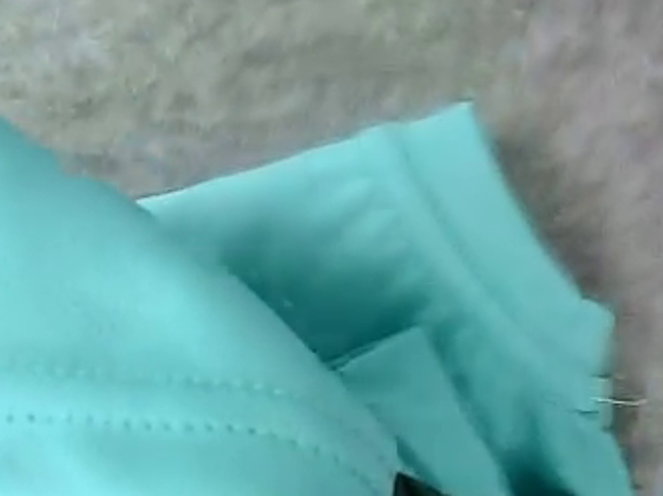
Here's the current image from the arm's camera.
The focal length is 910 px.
Give the depth of the surface at (539, 1) relative to the camera. Answer: about 20.2cm
Estimate the camera's range to the surface at (537, 253). Answer: about 18.4cm
What is the depth value of the surface at (279, 259)? Answer: about 18.6cm
How far is it from the surface at (279, 259) over to the surface at (85, 111)? Answer: about 5.5cm
I want to know how far the surface at (101, 9) is from the surface at (539, 1). Answer: about 9.3cm
